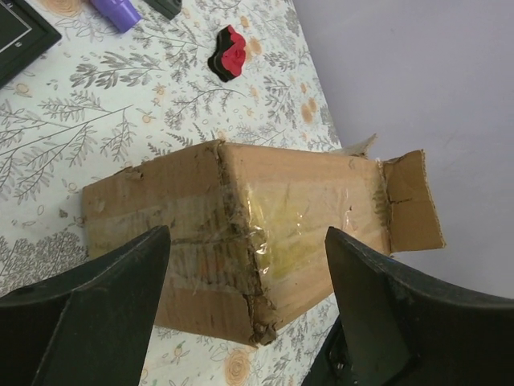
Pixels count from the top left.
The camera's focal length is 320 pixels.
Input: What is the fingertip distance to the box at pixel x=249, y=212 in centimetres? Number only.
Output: 1.0
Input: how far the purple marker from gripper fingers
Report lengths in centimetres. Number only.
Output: 27.1
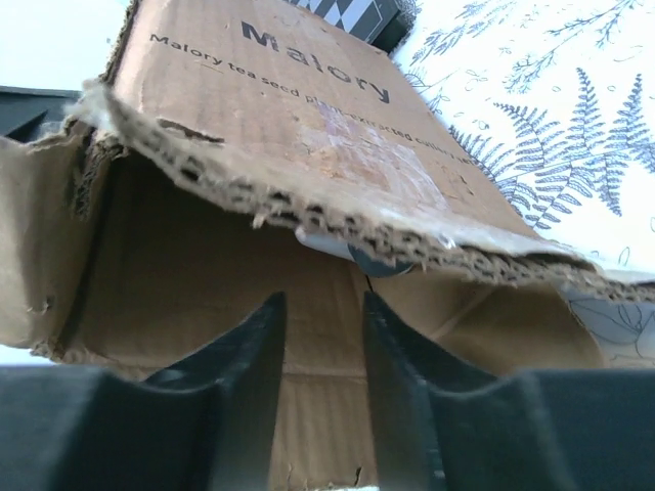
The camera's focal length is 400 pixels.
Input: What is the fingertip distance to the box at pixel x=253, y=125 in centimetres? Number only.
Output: 6.7
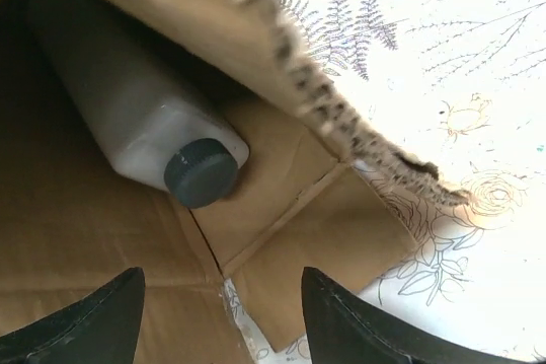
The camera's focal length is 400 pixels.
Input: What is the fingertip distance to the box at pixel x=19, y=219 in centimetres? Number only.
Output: 8.7
